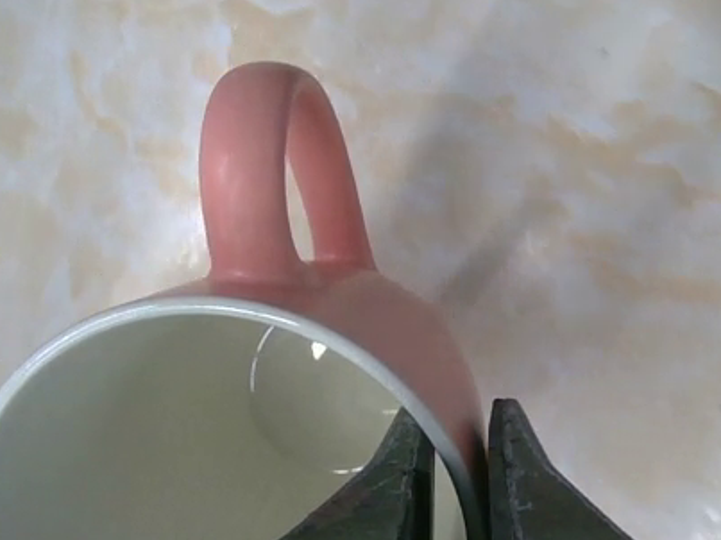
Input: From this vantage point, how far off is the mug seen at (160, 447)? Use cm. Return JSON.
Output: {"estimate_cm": 16.2}
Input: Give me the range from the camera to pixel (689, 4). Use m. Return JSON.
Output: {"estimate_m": 0.222}
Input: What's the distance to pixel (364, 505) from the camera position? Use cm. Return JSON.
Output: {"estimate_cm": 9.3}
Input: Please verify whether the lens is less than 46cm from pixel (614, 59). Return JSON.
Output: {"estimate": true}
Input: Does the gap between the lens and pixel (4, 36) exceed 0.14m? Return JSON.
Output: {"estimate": true}
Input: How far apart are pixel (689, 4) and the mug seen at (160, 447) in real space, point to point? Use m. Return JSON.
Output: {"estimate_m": 0.190}
